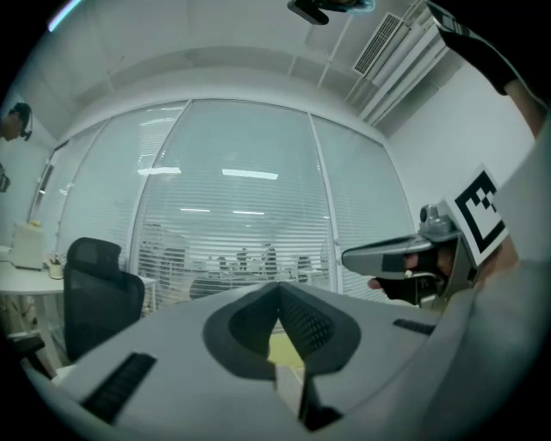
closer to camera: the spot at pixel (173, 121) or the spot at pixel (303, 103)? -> spot at pixel (173, 121)
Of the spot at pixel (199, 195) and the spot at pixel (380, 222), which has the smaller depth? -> spot at pixel (199, 195)
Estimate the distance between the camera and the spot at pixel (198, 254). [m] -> 0.524
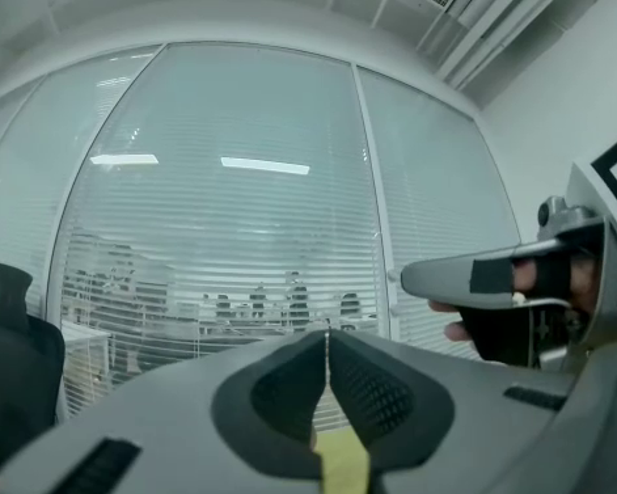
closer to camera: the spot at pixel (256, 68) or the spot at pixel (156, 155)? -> spot at pixel (156, 155)
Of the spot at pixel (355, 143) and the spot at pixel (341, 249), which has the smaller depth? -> spot at pixel (341, 249)
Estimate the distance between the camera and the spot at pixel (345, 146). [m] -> 0.683
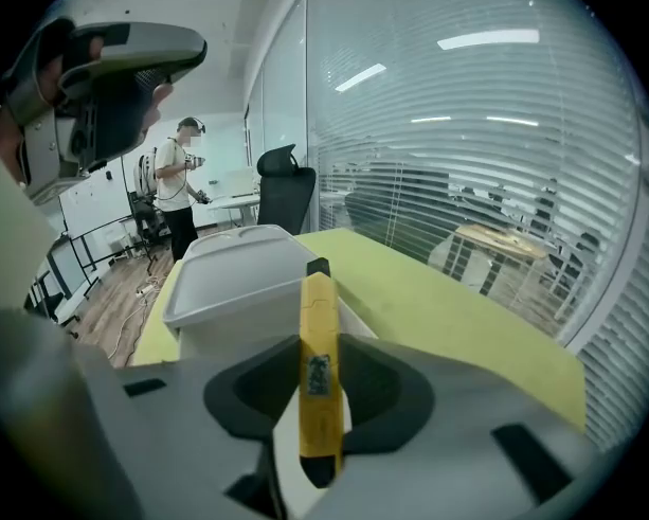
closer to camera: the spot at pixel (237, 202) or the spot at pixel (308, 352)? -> spot at pixel (308, 352)
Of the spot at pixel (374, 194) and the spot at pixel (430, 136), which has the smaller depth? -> spot at pixel (430, 136)
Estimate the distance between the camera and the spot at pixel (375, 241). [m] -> 0.503
